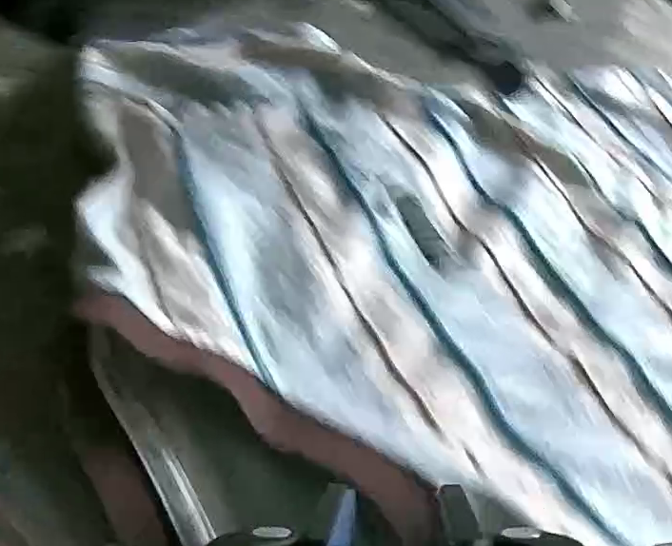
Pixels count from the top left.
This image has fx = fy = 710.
<question>I want the one farther from the camera, the spot at 194,50 or the spot at 625,455.</question>
<answer>The spot at 194,50.</answer>
<question>What's the camera depth reading for the spot at 313,380?</question>
<answer>Around 22.3 centimeters.</answer>
<question>Along the viewing direction, how far away is the spot at 643,330?</question>
<answer>Around 26.9 centimeters.</answer>
<question>Say the depth of the spot at 405,266.</question>
<answer>Around 27.1 centimeters.</answer>
<question>Range to the spot at 596,95?</question>
<answer>Around 40.7 centimeters.</answer>
<question>Is the spot at 37,389 less than 50 centimeters away from where the picture was taken?</question>
<answer>Yes.</answer>
<question>Find the distance between the spot at 313,380 and the spot at 37,389.</question>
<answer>Around 8.9 centimeters.</answer>
